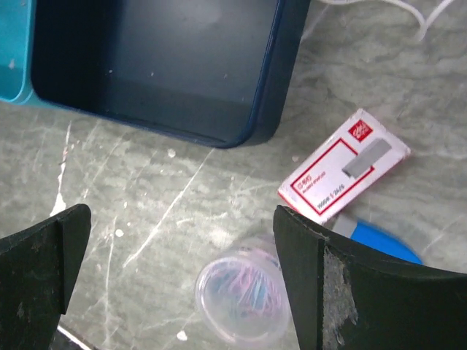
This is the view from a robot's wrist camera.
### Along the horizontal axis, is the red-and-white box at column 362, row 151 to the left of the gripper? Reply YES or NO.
NO

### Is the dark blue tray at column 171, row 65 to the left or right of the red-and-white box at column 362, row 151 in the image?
left

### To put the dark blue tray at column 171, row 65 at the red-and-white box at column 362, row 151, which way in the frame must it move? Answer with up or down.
down

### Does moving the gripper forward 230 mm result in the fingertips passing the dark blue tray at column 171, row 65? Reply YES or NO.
YES

